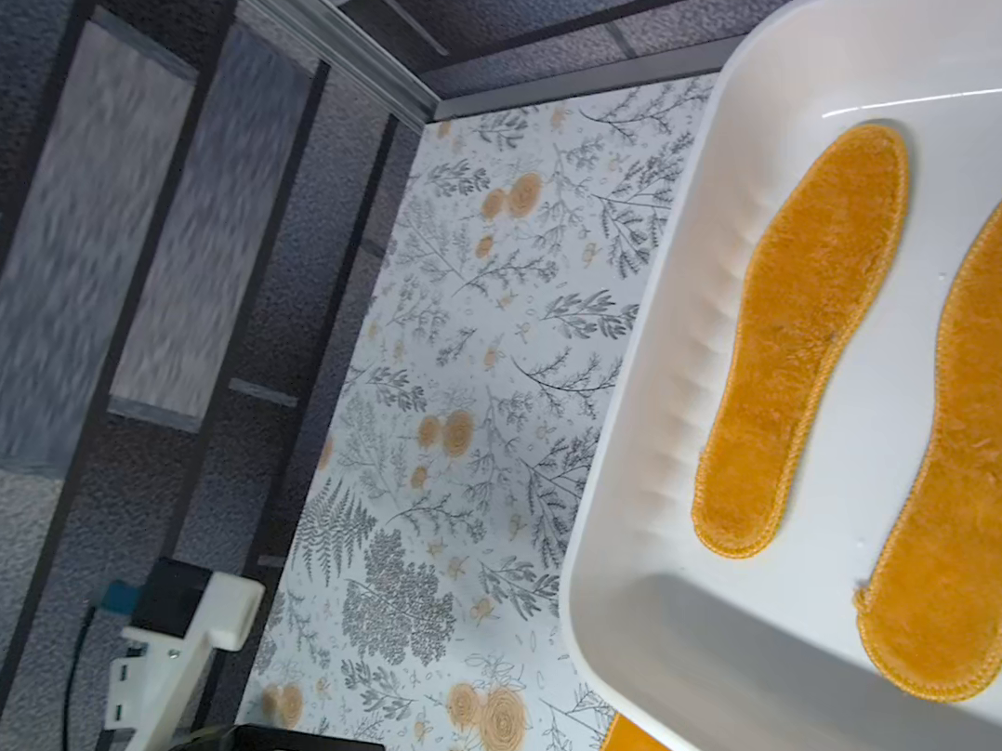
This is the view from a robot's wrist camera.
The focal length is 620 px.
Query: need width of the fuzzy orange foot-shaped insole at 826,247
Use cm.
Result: 6.1 cm
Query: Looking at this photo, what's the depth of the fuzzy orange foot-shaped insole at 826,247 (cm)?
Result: Maybe 35.1 cm.
